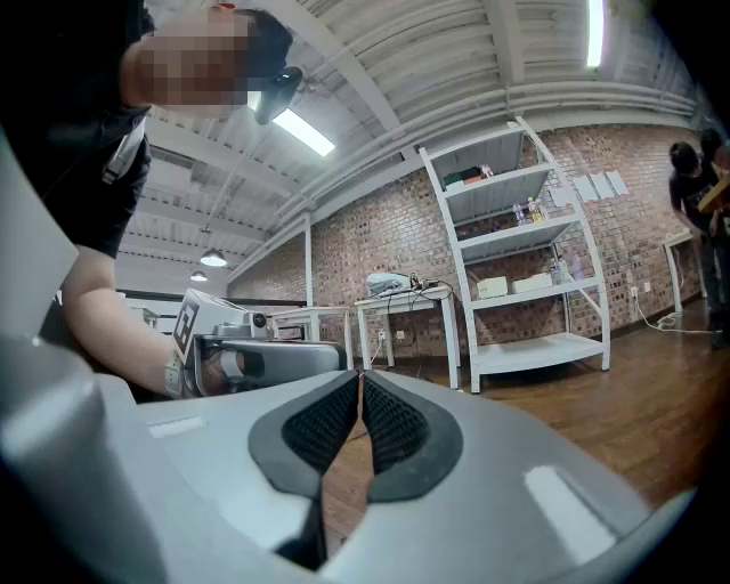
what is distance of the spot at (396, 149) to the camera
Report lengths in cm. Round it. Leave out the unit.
168
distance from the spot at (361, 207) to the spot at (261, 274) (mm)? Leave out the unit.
3255
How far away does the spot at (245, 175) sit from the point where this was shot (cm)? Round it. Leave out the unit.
184
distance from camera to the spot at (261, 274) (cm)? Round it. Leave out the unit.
408
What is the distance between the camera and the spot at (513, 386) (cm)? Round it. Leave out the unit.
80
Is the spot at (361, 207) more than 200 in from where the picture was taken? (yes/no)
no
